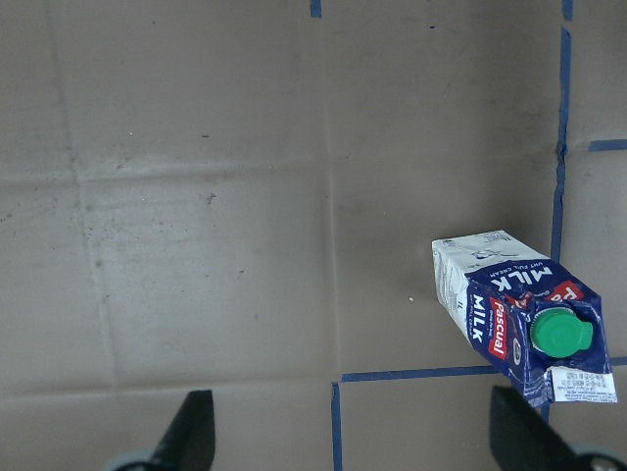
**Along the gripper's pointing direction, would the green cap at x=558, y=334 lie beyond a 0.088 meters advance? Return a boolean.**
true

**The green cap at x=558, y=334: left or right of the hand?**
right

